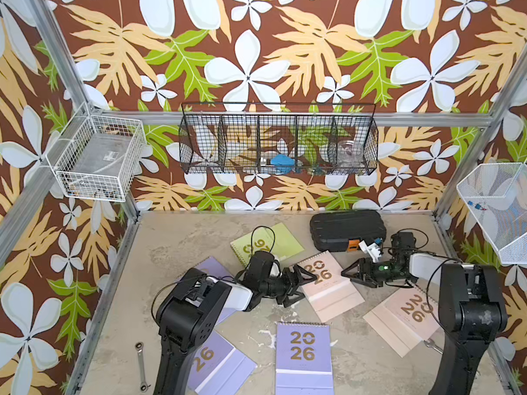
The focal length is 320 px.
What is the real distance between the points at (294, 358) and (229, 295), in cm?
36.0
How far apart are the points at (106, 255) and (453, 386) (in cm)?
105.6
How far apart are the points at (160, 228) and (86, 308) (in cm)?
37.1
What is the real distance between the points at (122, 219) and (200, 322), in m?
0.814
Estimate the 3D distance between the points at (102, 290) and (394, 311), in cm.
94.0
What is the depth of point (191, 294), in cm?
63.2
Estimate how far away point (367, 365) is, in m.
0.877
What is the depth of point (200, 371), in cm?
84.5
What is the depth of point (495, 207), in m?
0.969
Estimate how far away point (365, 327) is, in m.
0.944
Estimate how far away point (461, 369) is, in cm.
60.4
